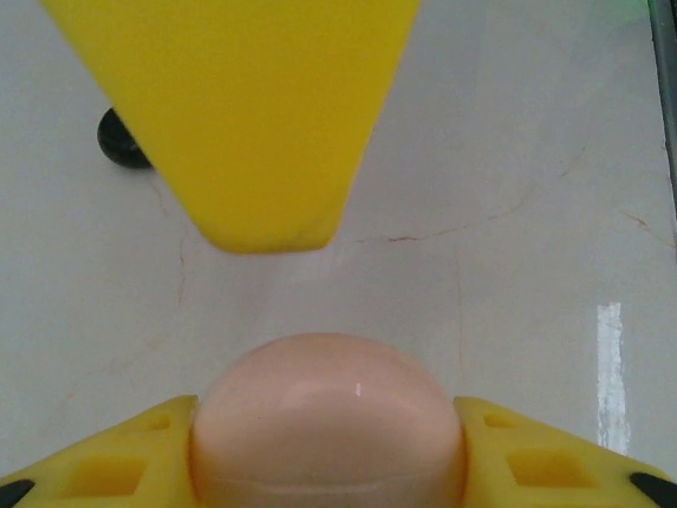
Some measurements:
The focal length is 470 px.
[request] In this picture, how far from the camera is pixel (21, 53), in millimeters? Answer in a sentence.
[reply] Pixel (21, 53) appears at a camera distance of 337 mm.
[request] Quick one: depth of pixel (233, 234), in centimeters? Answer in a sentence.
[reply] Pixel (233, 234) lies at roughly 5.2 cm from the camera.
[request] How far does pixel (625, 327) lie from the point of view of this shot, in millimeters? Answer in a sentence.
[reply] The z-distance from the camera to pixel (625, 327) is 191 mm.
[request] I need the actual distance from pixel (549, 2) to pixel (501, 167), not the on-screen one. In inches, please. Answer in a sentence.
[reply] Between pixel (549, 2) and pixel (501, 167), the distance is 5.2 in.
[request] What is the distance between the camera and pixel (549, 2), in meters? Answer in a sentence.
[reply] In this image, the depth of pixel (549, 2) is roughly 0.287 m.
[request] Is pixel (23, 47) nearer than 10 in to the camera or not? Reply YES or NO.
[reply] NO
